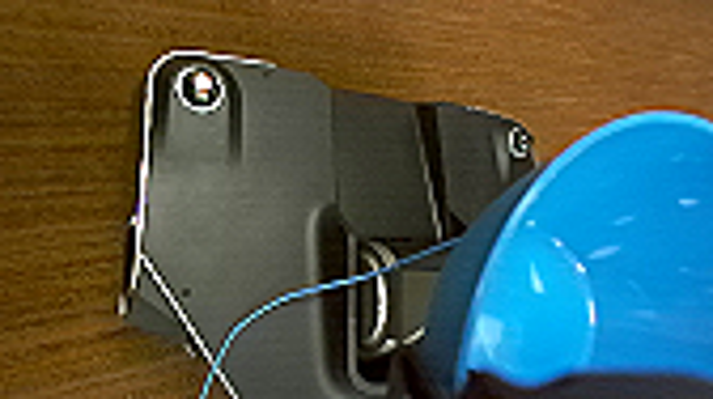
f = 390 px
Query: Check whether the distance from the camera to the point at (583, 375) exceeds 7 in.
Result: no
Query: what is distance of the point at (536, 184) to the camera
In inches, please.
Result: about 4.8 in
Query: What's the range from the camera to the point at (405, 311) (inches)?
Result: about 15.8 in
Query: Could you estimate how far the point at (681, 201) is from the camera (inches)?
Result: about 6.1 in
Query: Along the viewing direction, how far away is the point at (358, 320) (inches)?
Result: about 16.7 in
Query: Which is further off, the point at (511, 154) or the point at (265, 311)?
Result: the point at (511, 154)
Query: Not the pixel distance, the real one: how far is the point at (536, 184) from the point at (405, 311) (inches)?
Result: about 12.0 in
